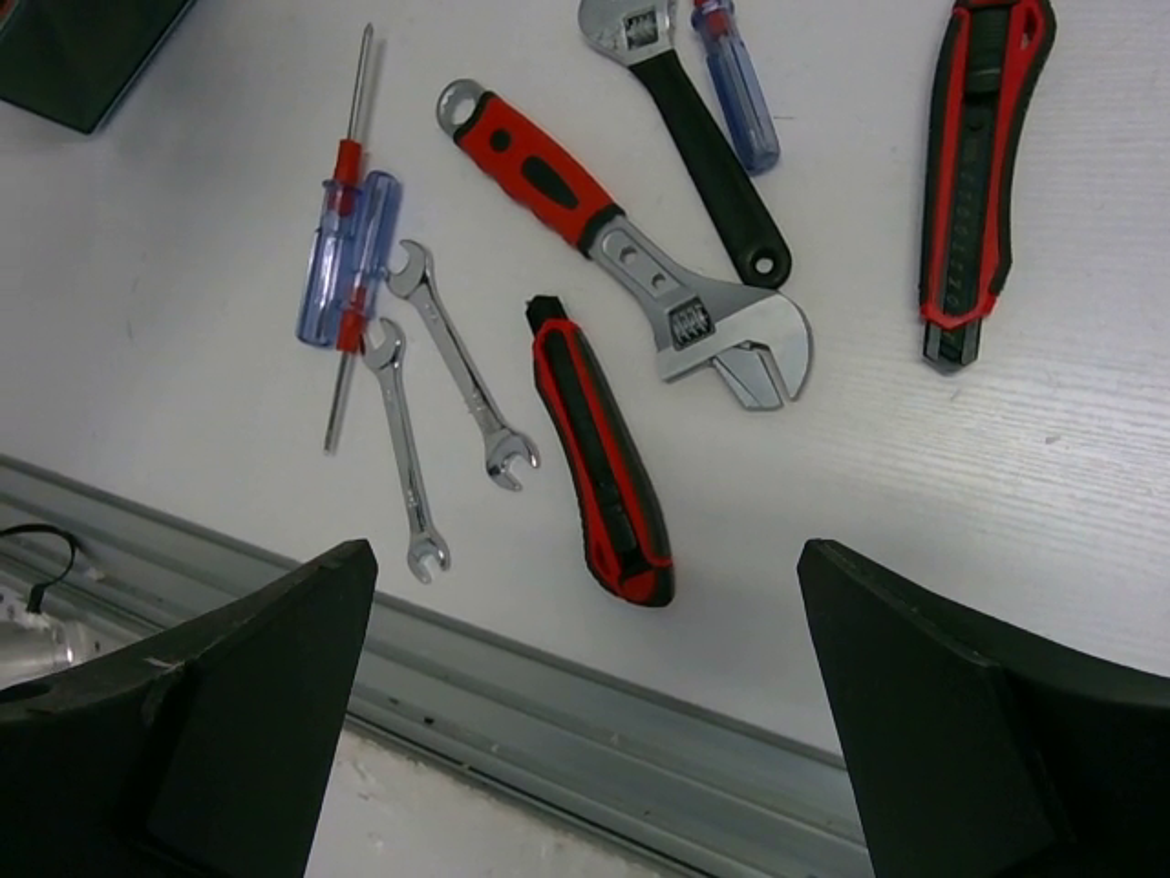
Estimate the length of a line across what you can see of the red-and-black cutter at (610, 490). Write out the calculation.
True size ≈ 15.3 cm
Edge pixels: (555, 298), (644, 605)
Size in the image = √((644 - 555)² + (605 - 298)²) = 320 px
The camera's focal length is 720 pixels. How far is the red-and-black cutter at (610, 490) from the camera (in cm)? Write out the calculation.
Depth = focal length × true size / size in the image = 720 × 15.3 / 320 = 34.4 cm
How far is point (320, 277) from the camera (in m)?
0.414
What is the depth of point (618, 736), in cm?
34.6
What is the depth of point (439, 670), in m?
0.389
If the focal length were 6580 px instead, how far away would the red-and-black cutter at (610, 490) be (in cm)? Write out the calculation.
Depth = focal length × true size / size in the image = 6580 × 15.3 / 320 = 314.6 cm
